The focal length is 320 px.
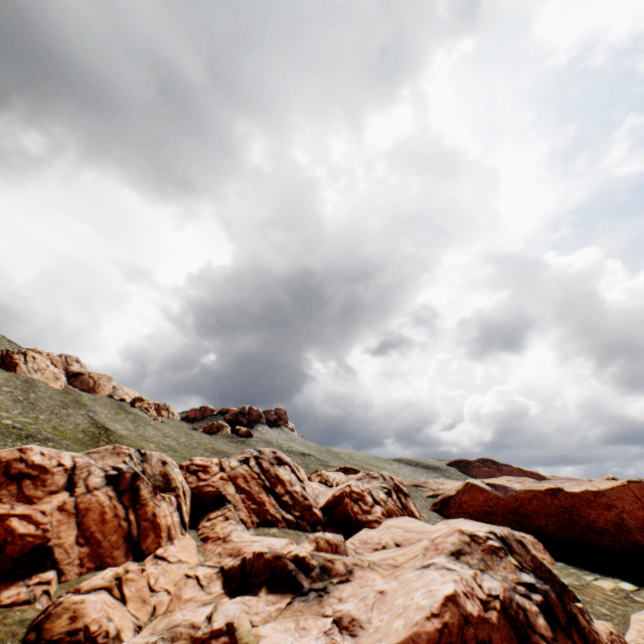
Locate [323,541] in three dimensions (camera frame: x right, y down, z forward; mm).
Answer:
(119, 17316, 25359)

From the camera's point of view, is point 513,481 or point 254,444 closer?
point 513,481

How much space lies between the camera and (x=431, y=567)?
691 inches

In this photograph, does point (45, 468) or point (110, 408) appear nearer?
point (45, 468)

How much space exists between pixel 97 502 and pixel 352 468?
4828 cm

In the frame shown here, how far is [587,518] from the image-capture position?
4181 cm

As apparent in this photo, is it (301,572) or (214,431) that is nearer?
(301,572)

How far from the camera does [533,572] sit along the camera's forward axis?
19219 mm

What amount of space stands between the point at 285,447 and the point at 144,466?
54.2 m

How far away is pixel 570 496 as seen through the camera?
1684 inches

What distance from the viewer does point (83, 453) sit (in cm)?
2575

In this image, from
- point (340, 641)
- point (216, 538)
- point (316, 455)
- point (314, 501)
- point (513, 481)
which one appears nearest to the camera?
point (340, 641)

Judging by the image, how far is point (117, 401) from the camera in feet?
244

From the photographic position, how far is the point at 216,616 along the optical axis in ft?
51.4

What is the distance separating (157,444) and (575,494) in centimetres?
6257

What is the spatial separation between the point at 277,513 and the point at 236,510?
4.21m

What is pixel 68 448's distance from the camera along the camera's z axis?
41594 mm

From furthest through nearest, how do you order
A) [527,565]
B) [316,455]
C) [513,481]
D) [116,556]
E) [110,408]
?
[316,455], [110,408], [513,481], [116,556], [527,565]

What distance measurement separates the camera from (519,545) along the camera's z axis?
67.5 feet

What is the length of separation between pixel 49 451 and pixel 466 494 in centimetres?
4977

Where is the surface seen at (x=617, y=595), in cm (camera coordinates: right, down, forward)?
(2714, 2511, 2959)

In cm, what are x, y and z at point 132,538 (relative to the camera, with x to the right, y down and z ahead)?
(-1301, 1487, 2208)

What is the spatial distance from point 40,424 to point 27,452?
111ft
